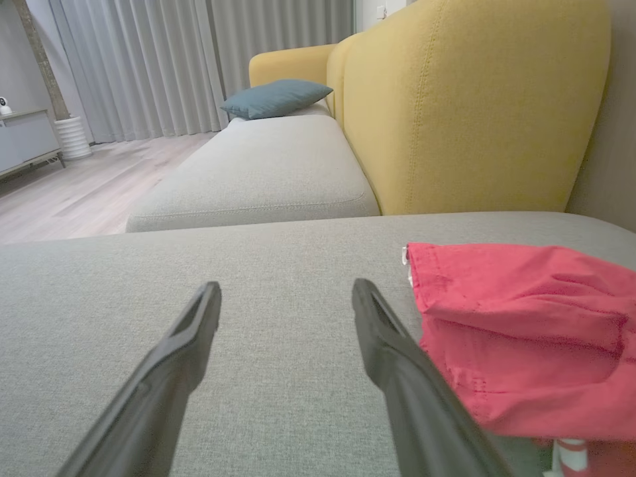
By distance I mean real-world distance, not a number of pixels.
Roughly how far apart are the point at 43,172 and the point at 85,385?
3.29m

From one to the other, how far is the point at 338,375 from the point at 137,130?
4.23m

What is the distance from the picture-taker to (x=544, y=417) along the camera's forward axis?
15.7cm

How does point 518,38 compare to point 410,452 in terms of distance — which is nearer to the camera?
point 410,452

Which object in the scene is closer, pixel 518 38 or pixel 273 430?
pixel 273 430

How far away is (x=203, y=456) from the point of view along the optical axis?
0.608 ft

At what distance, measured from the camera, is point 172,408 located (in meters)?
0.06

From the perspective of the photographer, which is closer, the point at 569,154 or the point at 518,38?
the point at 518,38

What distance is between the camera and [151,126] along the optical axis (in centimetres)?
363.9

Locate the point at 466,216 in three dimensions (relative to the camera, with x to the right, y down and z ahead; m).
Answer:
(0.207, -0.029, 0.486)

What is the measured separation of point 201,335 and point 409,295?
0.26 meters

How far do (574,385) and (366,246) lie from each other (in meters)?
0.25

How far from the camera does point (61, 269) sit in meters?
0.39

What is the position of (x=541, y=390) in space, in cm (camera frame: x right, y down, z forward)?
(10.9, 7.4, 16.2)

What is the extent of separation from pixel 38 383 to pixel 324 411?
233 millimetres

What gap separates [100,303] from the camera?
31.5 cm

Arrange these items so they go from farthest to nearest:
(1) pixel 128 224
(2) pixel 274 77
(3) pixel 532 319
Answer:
(2) pixel 274 77 → (1) pixel 128 224 → (3) pixel 532 319

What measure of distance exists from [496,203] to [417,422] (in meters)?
0.61

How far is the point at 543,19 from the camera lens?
48.9 cm

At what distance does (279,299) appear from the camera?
30.5 cm

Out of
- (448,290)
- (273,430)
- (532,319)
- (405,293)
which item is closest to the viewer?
(532,319)

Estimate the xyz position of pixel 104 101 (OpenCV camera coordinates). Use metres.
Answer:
(-2.381, -1.539, 3.490)

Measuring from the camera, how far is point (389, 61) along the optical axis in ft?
2.15
